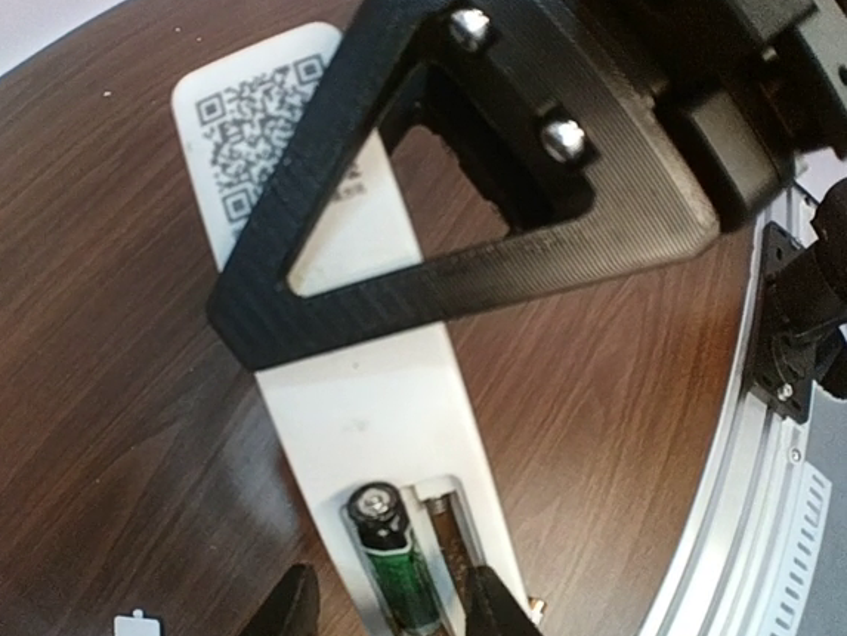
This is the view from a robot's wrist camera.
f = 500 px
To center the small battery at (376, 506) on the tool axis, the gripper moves 3 mm to the left and 23 mm up.
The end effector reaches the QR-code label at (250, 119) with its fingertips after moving 26 mm to the left, 87 mm up and 26 mm forward.
